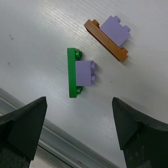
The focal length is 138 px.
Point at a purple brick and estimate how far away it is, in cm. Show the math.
Location: (115, 30)
Opposite edges: (106, 20), (126, 39)
Apparent span = √((126 − 106)² + (39 − 20)²) = 28 px
Actual span ≈ 3.2 cm
Distance from the camera = focal length × actual span ÷ apparent span = 138 × 3.2 ÷ 28 = 15.8 cm
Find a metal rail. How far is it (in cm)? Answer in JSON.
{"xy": [11, 101], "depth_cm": 23.3}
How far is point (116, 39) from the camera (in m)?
0.159
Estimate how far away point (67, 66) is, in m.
0.205
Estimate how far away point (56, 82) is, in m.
0.212
